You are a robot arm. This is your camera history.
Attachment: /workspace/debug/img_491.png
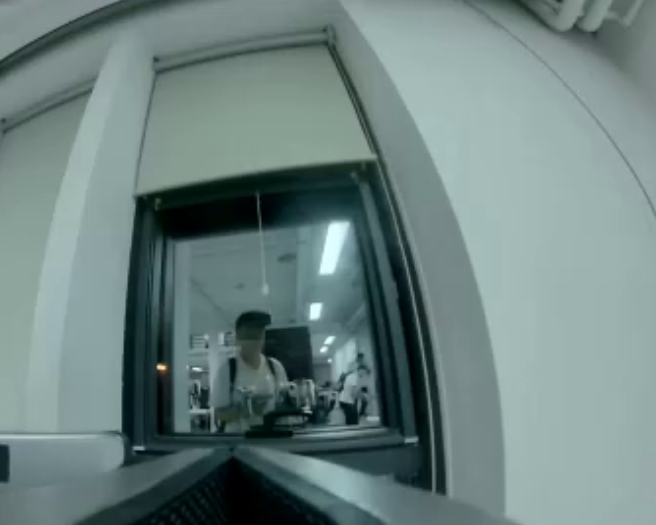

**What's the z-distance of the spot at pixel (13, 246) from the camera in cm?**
62.3cm

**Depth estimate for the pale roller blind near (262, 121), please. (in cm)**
92.0cm

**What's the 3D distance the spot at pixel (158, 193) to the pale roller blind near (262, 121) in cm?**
41.0cm

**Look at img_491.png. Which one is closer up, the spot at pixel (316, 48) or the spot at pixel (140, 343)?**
the spot at pixel (140, 343)

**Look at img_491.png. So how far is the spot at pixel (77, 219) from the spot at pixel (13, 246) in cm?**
50.3cm

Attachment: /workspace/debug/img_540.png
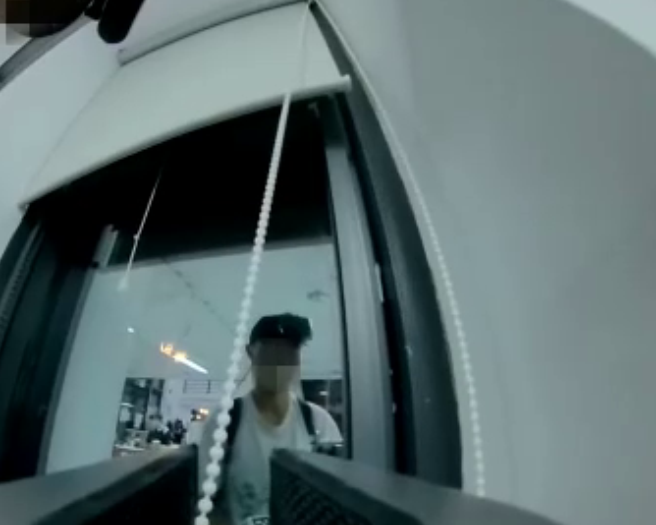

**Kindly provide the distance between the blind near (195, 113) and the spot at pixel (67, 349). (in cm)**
60.7cm

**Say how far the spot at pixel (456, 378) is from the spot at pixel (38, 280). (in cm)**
76.6cm

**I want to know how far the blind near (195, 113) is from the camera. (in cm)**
47.5cm

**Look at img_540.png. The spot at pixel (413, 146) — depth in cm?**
28.7cm

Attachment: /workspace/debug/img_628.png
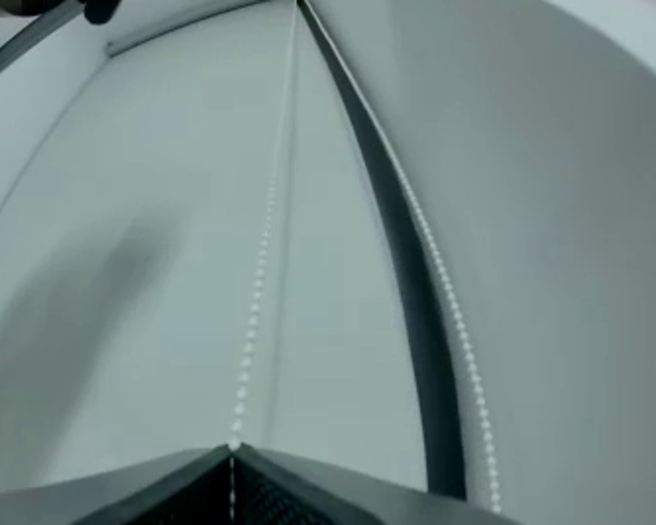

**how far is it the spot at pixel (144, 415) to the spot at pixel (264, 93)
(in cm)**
49.4cm

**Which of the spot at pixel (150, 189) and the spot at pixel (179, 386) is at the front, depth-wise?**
the spot at pixel (179, 386)

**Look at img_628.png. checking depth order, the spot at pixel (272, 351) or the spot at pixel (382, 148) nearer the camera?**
the spot at pixel (272, 351)

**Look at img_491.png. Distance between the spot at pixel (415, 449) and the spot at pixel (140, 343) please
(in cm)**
73.8cm

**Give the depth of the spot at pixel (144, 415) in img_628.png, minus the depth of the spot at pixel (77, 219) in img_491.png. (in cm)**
-29.5cm

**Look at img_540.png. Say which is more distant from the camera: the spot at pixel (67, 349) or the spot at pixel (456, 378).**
the spot at pixel (67, 349)

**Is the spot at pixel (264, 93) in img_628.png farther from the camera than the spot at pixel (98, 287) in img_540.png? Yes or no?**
no

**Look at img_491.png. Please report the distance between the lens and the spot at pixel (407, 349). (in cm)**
75.0cm

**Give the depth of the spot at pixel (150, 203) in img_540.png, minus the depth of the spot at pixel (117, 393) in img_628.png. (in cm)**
41.5cm

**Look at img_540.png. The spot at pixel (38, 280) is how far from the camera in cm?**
45.0cm

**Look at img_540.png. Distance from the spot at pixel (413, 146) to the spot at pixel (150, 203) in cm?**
59.7cm

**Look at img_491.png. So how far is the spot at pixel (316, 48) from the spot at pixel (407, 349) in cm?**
118.5cm

